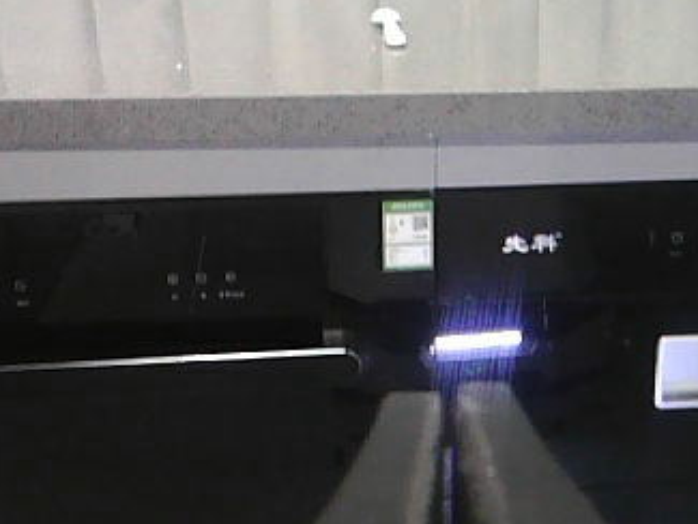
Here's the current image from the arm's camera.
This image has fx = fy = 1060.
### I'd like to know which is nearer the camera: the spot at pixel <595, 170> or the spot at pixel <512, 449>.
the spot at pixel <512, 449>

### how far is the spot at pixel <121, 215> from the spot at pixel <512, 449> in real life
My estimate is 84cm.

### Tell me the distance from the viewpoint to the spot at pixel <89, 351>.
I'd estimate 96cm.

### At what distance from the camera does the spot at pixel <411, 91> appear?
I'd say 88cm.

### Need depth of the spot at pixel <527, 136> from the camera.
It's about 89cm away.

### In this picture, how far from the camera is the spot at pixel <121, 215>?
Around 92cm.

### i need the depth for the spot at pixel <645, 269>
Approximately 96cm.

